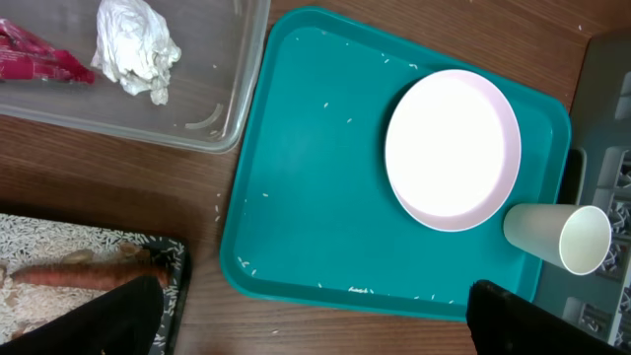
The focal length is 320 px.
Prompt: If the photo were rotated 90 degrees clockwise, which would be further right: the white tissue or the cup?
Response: the white tissue

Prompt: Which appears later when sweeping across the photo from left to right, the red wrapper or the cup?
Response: the cup

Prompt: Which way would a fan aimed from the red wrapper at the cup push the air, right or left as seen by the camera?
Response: right

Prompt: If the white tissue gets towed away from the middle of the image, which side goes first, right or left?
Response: left

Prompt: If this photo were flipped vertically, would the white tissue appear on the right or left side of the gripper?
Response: left

